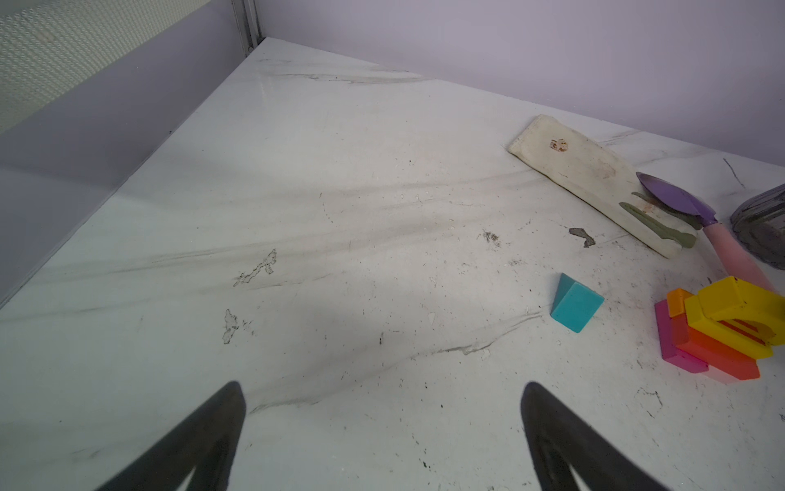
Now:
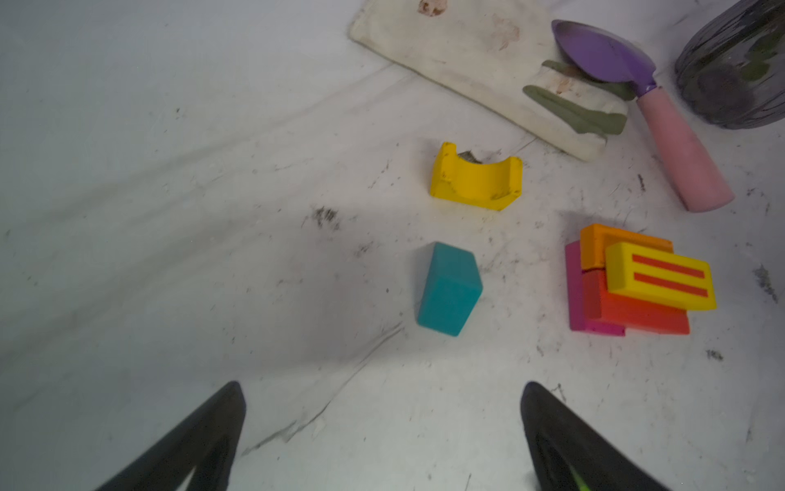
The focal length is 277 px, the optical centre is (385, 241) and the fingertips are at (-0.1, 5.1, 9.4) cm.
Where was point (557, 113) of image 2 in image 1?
[644, 223]
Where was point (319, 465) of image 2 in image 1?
[485, 377]
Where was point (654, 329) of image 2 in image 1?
[731, 371]
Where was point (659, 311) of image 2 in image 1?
[734, 354]
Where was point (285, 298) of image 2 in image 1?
[466, 273]
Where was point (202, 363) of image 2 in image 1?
[417, 291]
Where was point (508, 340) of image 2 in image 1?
[615, 348]
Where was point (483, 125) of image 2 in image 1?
[592, 216]
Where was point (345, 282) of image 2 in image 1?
[503, 277]
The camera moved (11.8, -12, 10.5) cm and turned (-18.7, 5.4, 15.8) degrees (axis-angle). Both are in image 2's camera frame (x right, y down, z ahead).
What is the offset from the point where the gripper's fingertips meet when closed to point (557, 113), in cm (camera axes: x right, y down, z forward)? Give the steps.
In image 1: (644, 223)
Lens distortion: small, but non-square pixels can throw off triangulation
Depth by eye ≈ 23.8 cm
Right of the camera ≈ 14.8 cm
Down from the camera ≈ -10.3 cm
Offset = (right, down, depth) - fingertips = (14.8, -10.3, 23.8) - (-0.1, 5.1, 9.4) = (14.9, -15.4, 14.4) cm
Between the fingers? no
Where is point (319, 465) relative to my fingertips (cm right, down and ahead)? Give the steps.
In image 1: (485, 377)
Lens distortion: small
Corrected for the turn = (485, 377) rotated by (18.7, -5.4, -15.8) degrees = (467, 251)
Disparity in y = 251 - 465 = -214 px
Pixels from centre = 251 - 241 = 10 px
Depth = (focal length · move down - pixels from centre · move ahead) / disparity = (277 · (-12) - 10 · 10.5) / (-214) = (-3324 - 105) / (-214) = -3429 / (-214) = 16.0 cm
Right of the camera ≈ -3.8 cm
Down from the camera ≈ 12.1 cm
Offset = (right, down, depth) - fingertips = (-3.8, 12.1, 16.0) - (-0.1, 5.1, 9.4) = (-3.7, 7.0, 6.6) cm
Between the fingers? no
